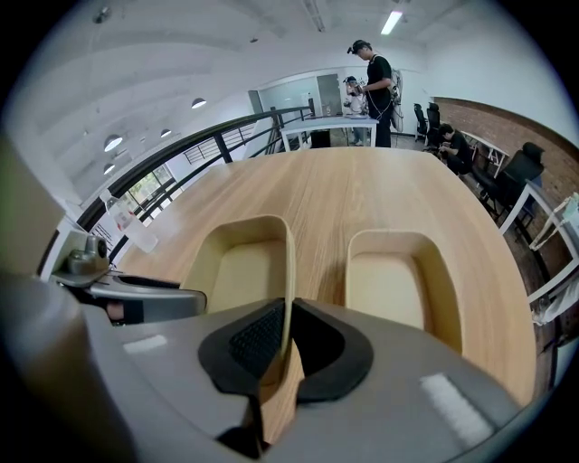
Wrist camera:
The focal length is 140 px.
Operator: Next: the table at pixel (333, 121) or the spot at pixel (395, 153), which is closer to the camera?
[a] the table at pixel (333, 121)
[b] the spot at pixel (395, 153)
Robot: [b]
Operator: Compare the spot at pixel (273, 118) with the spot at pixel (182, 259): which one is closer to the camera?
[a] the spot at pixel (182, 259)
[b] the spot at pixel (273, 118)
Robot: [a]
Operator: Need to know how much deeper the spot at pixel (289, 195) is than the spot at pixel (370, 216).
[a] 6.5cm
[b] 4.3cm
[c] 14.7cm
[d] 9.8cm
Robot: [d]
